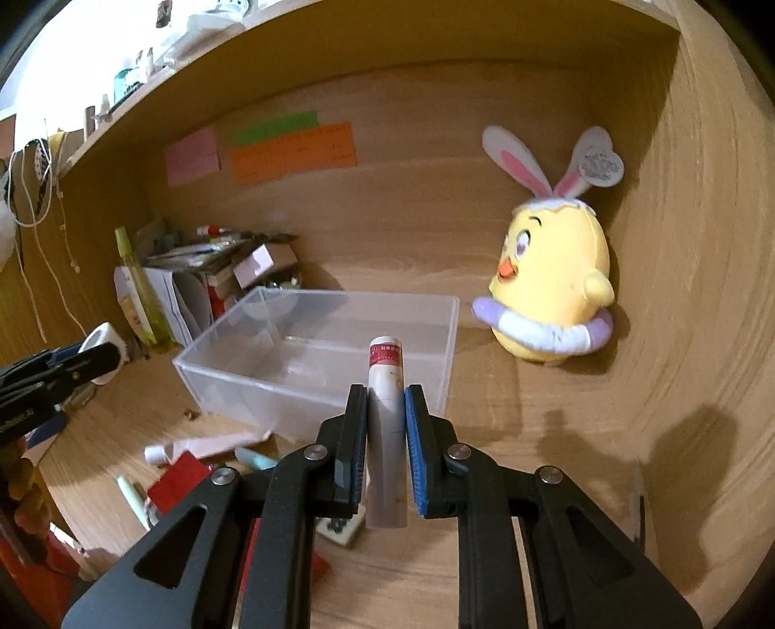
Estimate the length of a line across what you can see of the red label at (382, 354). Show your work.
Real size ≈ 1.5 cm
Endpoints: (369, 355), (401, 354)
Apparent size = √((401 - 369)² + (355 - 354)²) = 32 px
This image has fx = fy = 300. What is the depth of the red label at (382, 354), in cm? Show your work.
Depth = focal length · real size / apparent size = 300 · 1.5 / 32 = 14.1 cm
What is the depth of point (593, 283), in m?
0.190
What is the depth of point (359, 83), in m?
0.301
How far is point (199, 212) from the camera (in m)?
0.452
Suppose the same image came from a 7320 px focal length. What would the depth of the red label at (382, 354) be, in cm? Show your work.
Depth = focal length · real size / apparent size = 7320 · 1.5 / 32 = 343.1 cm
